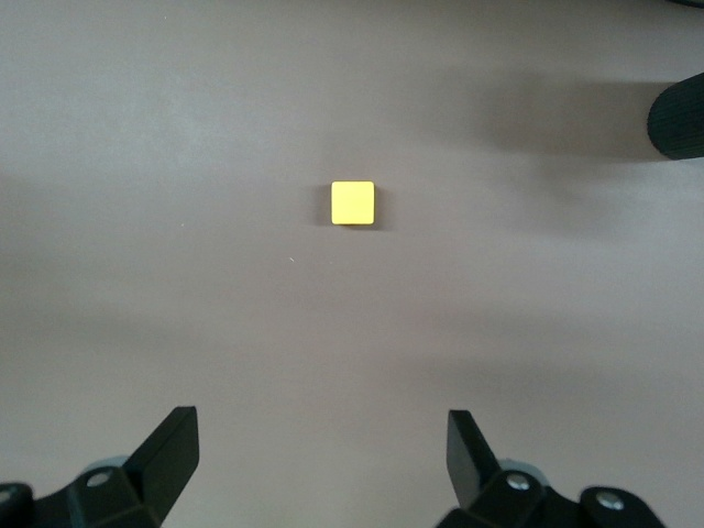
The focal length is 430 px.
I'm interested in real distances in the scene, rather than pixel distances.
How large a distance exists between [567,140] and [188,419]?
557 millimetres

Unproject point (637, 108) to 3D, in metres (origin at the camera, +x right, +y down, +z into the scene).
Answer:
(0.358, -0.200, 0.534)

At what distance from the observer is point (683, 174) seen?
0.546 m

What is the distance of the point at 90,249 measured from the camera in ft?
1.860

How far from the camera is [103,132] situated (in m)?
0.543

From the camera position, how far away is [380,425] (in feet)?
1.974

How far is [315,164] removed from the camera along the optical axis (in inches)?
21.57

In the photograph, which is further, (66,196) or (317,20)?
(66,196)

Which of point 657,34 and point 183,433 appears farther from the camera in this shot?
point 657,34

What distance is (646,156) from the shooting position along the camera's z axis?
1.781ft

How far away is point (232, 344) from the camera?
0.586 metres

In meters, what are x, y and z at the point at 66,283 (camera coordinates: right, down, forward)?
(-0.392, 0.024, 0.574)

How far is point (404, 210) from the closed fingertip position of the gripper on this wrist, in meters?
0.420

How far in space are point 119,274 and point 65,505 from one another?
0.535m

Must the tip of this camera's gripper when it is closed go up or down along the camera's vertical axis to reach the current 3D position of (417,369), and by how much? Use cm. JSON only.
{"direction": "down", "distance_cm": 8.3}

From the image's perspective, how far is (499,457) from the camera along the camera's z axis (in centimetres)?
60.7

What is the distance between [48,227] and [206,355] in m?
0.270

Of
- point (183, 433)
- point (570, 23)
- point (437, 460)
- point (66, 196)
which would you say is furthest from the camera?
point (437, 460)

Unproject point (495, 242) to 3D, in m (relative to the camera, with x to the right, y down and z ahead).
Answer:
(0.186, -0.031, 0.561)

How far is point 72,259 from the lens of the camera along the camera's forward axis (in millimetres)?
569

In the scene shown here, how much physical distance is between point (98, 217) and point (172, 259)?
4.36 inches

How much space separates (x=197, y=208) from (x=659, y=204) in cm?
60.5

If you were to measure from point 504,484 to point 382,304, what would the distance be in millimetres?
471

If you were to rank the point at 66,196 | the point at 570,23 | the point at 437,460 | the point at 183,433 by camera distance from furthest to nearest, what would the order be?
1. the point at 437,460
2. the point at 66,196
3. the point at 570,23
4. the point at 183,433

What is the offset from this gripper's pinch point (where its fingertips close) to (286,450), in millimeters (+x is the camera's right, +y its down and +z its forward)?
(-87, 206, 445)

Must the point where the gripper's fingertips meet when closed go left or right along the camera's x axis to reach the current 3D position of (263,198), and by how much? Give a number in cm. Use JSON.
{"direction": "left", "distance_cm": 10.8}
